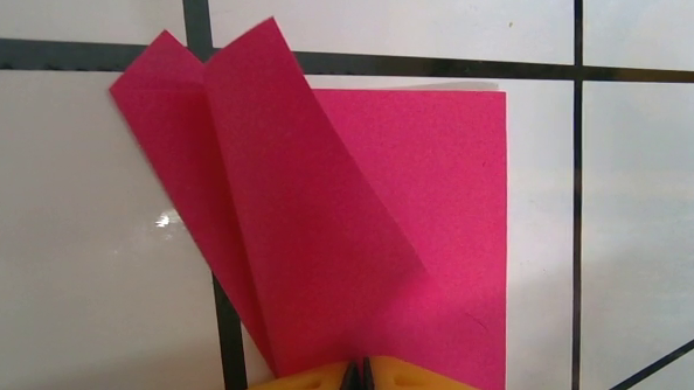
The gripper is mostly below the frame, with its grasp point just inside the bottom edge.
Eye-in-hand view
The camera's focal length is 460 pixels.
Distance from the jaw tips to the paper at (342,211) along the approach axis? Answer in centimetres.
0.8

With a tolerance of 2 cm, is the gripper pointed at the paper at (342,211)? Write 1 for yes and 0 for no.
0

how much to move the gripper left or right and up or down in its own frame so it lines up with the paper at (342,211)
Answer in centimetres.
0.3 left, 3.3 up

